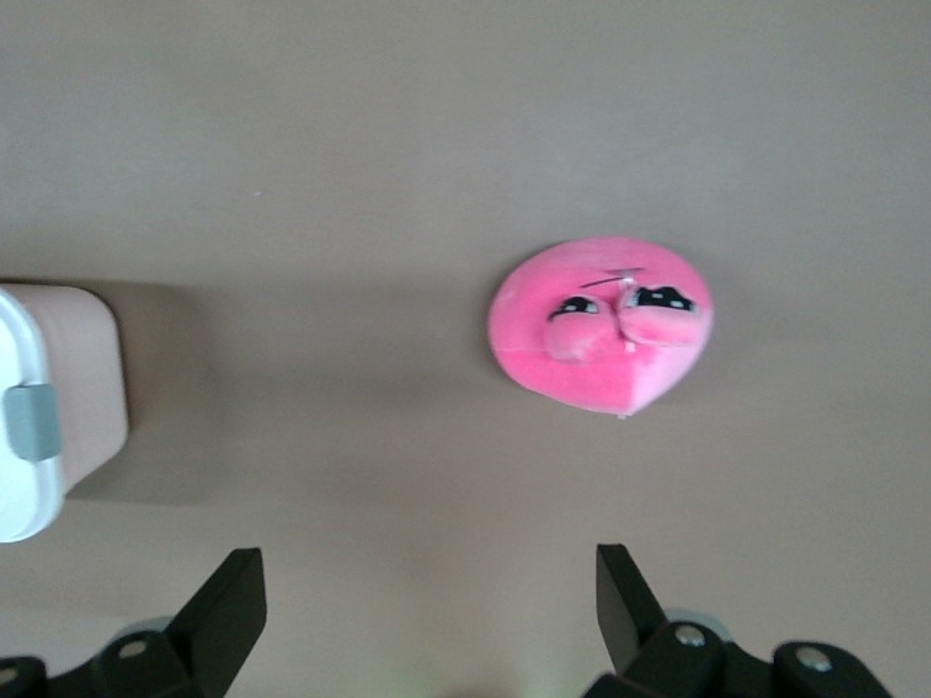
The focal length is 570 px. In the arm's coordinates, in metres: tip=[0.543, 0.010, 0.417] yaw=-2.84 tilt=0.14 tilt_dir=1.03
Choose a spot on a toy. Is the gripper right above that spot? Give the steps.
Toy: pixel (600, 327)
Where the gripper would land: (494, 336)
Gap right in the image ≈ 0.078 m
Gap up in the image ≈ 0.027 m
Image right, in the arm's axes = (cos(yaw), sin(yaw)) = (cos(-2.84), sin(-2.84)) = (-0.955, -0.297)
Image up, in the arm's axes = (-sin(yaw), cos(yaw)) = (0.297, -0.955)
Move = gap right × image right + gap up × image up = 0.078 × (-0.955, -0.297) + 0.027 × (0.297, -0.955) = (-0.066, -0.049) m
Target = tip + move = (0.543, 0.010) + (-0.066, -0.049) = (0.477, -0.039) m
Distance to move = √((-0.066)² + (-0.049)²) = 0.082 m
Lined up (within 0.02 m)? 0.082 ≥ 0.02, so no
